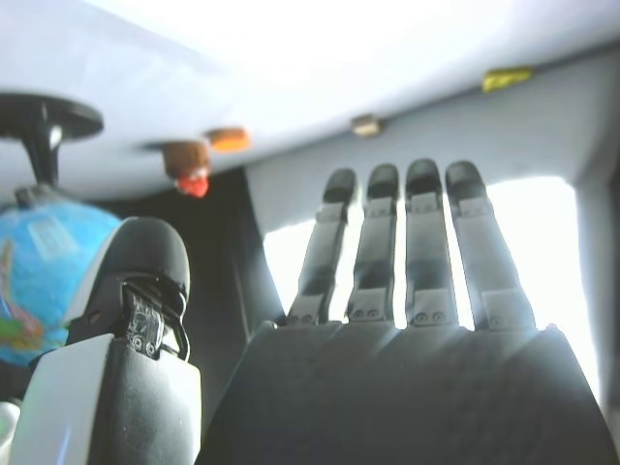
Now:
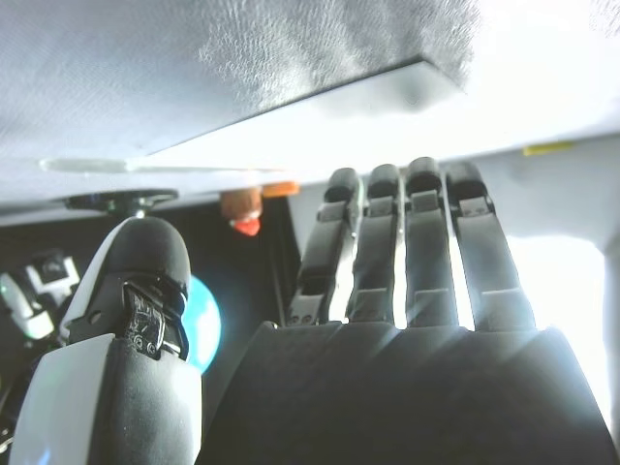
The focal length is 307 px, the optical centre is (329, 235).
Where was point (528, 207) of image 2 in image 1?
[493, 147]
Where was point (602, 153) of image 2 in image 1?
[559, 82]
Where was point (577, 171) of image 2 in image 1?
[538, 103]
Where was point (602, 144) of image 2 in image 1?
[558, 73]
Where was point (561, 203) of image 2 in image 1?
[525, 139]
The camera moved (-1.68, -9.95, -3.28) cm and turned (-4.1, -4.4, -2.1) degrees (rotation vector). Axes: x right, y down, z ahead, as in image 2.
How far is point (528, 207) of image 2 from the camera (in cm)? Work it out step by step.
In image 1: (493, 147)
Lens distortion: small
Corrected for the turn = (493, 147) rotated by (4.1, 4.4, 2.1) degrees = (533, 125)
Parallax in y = 125 - 207 = -82 px
Pixels from centre = 125 - 235 = -110 px
Depth = (focal length · move down - pixels from centre · move ahead) / parallax = (307 · (-9.95) - (-110) · (-3.28)) / (-82) = (-3054.65 - 360.8) / (-82) = -3415.45 / (-82) = 41.7 cm
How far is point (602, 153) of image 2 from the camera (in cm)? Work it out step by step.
In image 1: (559, 82)
Lens distortion: too large to triangulate
Estimated depth ≈ 34.9 cm
